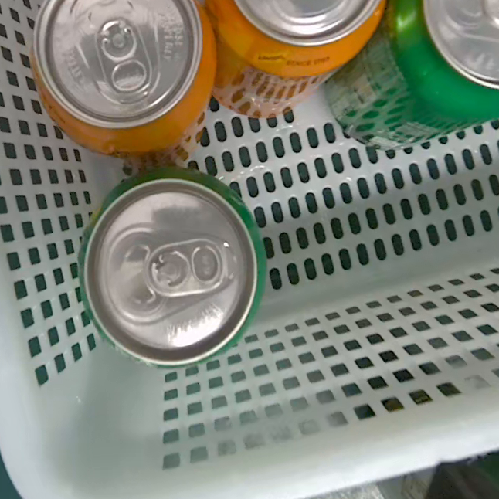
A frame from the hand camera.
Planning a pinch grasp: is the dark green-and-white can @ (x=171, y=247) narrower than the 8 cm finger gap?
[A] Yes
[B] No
A
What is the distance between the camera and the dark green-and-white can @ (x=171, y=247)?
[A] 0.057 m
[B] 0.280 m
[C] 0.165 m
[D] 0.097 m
C
